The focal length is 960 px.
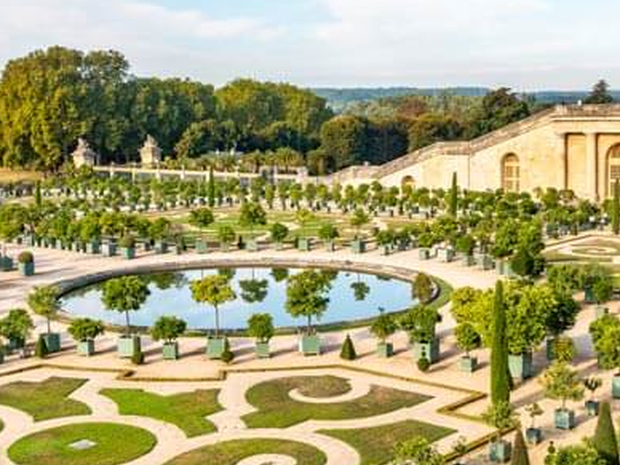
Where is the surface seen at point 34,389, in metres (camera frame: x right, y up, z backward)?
(-8.27, -4.70, -28.41)

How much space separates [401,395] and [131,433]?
25.7 ft

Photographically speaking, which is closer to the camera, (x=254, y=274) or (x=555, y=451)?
(x=555, y=451)

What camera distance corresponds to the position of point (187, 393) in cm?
2773

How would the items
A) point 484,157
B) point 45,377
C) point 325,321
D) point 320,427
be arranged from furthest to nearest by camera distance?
point 484,157, point 325,321, point 45,377, point 320,427

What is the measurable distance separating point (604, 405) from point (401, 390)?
28.8ft

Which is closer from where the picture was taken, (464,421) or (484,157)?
(464,421)

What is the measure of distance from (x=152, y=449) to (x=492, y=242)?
28.7 metres

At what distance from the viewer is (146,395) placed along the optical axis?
27575 mm

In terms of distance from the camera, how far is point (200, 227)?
6184 centimetres

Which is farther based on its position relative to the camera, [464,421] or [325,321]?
[325,321]

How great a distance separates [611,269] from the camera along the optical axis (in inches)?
1822

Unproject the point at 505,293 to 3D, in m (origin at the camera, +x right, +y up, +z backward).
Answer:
(6.03, -1.87, -29.73)

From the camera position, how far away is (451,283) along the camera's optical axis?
43445 millimetres

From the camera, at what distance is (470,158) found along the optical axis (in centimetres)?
7823

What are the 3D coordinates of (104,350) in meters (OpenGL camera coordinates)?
(-7.06, -4.07, -32.64)

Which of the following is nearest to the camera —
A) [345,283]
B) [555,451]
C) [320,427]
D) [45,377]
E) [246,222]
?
[555,451]

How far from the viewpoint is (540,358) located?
3123cm

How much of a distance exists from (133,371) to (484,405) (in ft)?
35.8

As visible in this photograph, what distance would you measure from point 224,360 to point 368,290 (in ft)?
45.3

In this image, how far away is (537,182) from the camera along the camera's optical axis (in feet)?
244

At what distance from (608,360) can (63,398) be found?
15.5m

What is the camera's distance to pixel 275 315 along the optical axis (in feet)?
128
